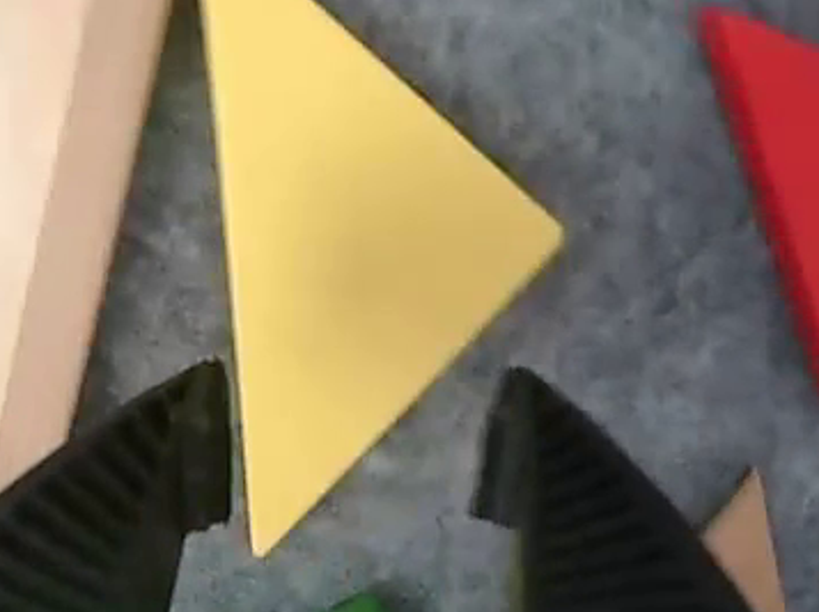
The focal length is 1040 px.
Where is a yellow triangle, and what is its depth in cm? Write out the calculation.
Pixel: (384, 241)
Edges: (226, 230), (532, 202)
Size in pixels = √((532 - 226)² + (230 - 202)²) = 307 px
Actual size ≈ 4.4 cm
Depth = focal length · actual size / size in pixels = 1040 · 4.4 / 307 = 14.9 cm
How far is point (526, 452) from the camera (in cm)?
11.1
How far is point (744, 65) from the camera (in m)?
0.146
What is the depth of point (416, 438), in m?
0.166
